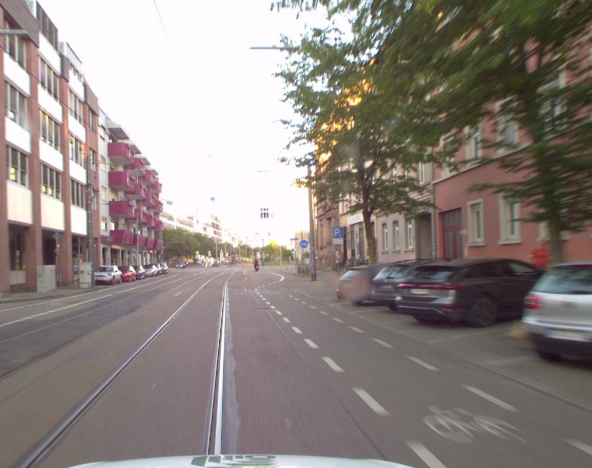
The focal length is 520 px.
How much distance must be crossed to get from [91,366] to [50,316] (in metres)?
9.03

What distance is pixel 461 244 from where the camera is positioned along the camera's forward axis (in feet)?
81.3

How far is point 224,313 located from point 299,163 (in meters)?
6.89

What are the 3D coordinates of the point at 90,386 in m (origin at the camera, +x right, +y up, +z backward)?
(-2.59, -1.88, -6.08)

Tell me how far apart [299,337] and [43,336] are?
18.0 feet

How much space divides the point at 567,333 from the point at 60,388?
21.4 feet

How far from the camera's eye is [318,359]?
7996 mm

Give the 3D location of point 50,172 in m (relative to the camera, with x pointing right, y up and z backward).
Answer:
(-16.29, 4.02, -32.27)

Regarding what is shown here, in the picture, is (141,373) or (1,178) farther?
(1,178)

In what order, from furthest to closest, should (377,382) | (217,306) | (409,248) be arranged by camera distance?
1. (409,248)
2. (217,306)
3. (377,382)

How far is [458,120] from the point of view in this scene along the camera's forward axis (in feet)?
33.0

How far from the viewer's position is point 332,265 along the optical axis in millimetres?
49295

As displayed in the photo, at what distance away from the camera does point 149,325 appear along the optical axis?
39.8ft

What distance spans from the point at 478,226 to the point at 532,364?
16.3 meters

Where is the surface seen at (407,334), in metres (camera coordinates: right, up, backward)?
(2.22, -2.07, -11.04)

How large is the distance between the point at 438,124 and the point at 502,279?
3.84m

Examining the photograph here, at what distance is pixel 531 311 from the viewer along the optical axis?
25.7 ft

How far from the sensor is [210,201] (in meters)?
34.8

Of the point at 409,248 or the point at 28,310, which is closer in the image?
the point at 28,310

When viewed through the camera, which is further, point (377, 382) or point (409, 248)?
point (409, 248)

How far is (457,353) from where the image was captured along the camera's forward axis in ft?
29.1

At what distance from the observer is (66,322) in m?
13.0

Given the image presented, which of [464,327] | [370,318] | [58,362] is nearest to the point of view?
[58,362]
